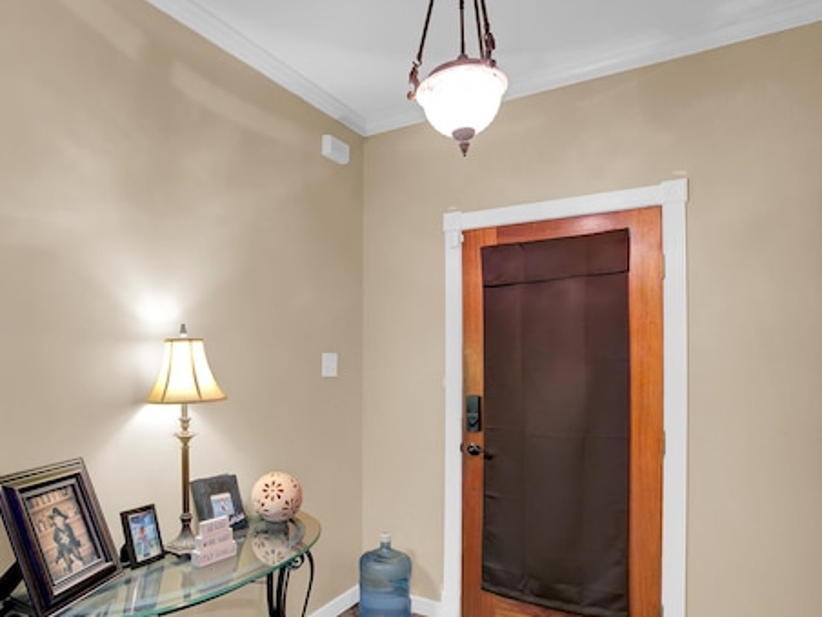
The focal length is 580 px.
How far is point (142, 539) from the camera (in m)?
1.828
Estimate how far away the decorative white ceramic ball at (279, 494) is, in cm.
217.2
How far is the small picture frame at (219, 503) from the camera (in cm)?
217.4
